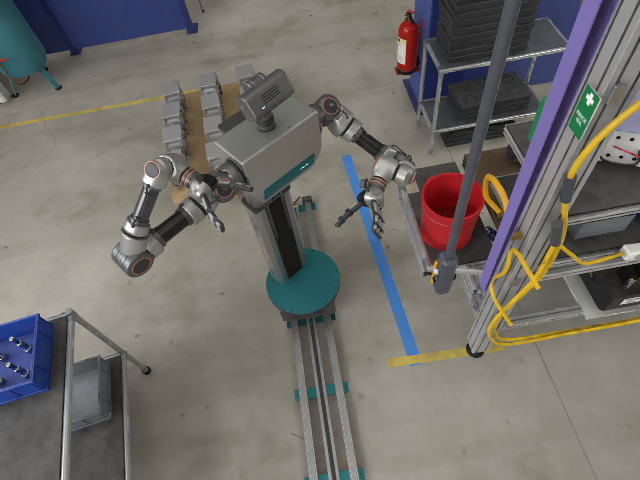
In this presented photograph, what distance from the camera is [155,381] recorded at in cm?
259.8

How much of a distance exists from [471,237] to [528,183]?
47.21 inches

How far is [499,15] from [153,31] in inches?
140.30

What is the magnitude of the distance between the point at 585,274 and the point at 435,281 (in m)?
1.202

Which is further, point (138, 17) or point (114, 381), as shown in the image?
point (138, 17)

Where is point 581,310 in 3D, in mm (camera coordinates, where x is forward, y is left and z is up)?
(2278, -1340, -361)

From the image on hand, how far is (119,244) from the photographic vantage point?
1.415 m

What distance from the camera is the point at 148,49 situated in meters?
4.623

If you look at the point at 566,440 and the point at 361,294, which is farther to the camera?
the point at 361,294

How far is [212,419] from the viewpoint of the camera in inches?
96.12

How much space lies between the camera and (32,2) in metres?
4.243

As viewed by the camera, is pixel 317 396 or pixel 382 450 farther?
pixel 317 396

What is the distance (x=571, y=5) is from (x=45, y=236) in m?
4.132

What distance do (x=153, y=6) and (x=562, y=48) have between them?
375.6cm

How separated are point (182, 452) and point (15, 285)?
176.8 cm

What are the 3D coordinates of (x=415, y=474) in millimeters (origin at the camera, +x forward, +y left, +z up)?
(2190, -470, -1155)

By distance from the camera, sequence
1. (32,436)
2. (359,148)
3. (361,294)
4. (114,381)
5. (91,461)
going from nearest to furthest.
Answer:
1. (32,436)
2. (91,461)
3. (114,381)
4. (361,294)
5. (359,148)

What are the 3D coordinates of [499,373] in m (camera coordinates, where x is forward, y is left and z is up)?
(2.419, -0.977, -0.726)

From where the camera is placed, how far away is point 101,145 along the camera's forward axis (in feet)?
12.597

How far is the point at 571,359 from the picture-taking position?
2421 millimetres

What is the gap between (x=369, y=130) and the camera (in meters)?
3.595

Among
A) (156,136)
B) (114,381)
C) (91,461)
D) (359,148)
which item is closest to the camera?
(91,461)

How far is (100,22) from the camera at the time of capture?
4.483m
